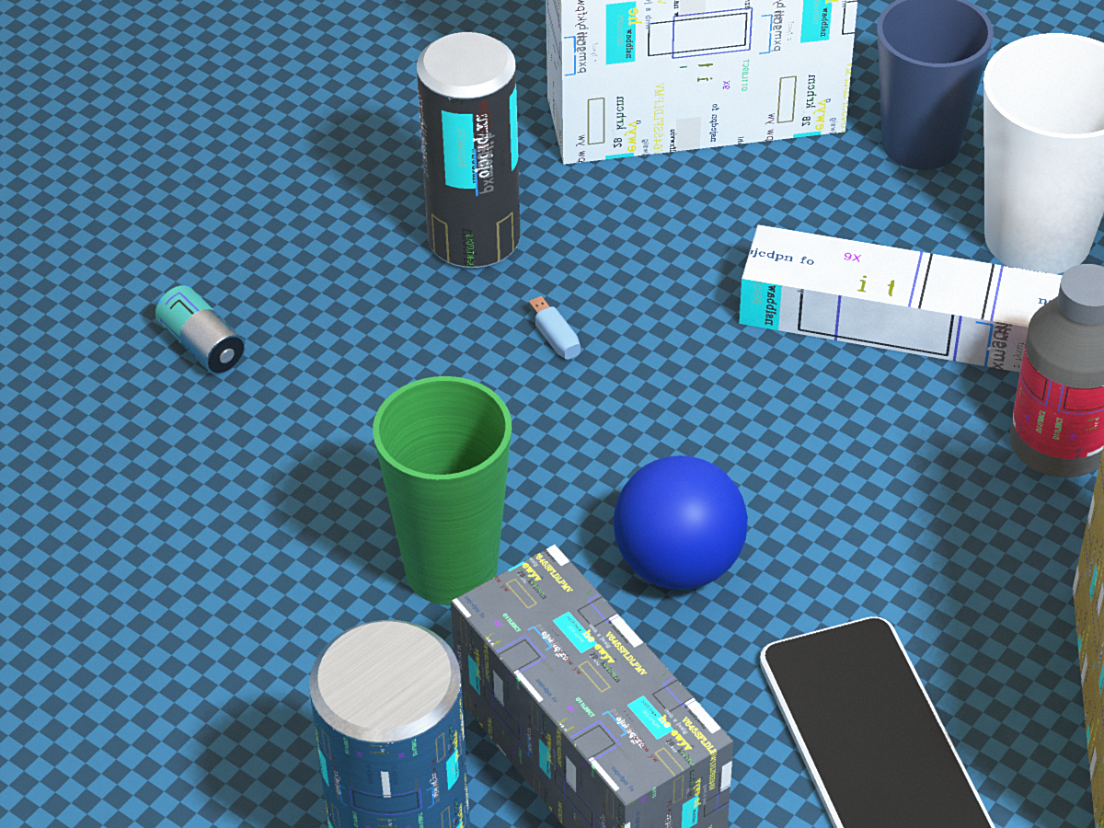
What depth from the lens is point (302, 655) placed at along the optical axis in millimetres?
1295

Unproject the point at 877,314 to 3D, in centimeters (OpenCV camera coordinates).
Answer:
(17.6, -5.4, 141.3)

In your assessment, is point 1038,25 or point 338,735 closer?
point 338,735

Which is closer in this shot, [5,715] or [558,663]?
[558,663]

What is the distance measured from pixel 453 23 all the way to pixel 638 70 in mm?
180

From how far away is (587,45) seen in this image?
1.47m

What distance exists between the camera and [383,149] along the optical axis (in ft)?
5.07

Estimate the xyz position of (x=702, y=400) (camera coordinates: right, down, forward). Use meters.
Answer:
(0.081, -0.007, 1.407)

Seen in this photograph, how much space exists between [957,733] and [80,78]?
688 mm

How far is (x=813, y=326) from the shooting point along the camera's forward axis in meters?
1.43

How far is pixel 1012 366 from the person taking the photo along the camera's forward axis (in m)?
1.42

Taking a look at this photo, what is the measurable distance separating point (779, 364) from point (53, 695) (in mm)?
429

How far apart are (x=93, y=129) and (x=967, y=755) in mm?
658

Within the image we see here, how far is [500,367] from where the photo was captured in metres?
1.43

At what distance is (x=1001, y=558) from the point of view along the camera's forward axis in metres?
1.33

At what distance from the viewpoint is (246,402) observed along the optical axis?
4.627ft

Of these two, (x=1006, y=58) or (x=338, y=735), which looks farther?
(x=1006, y=58)
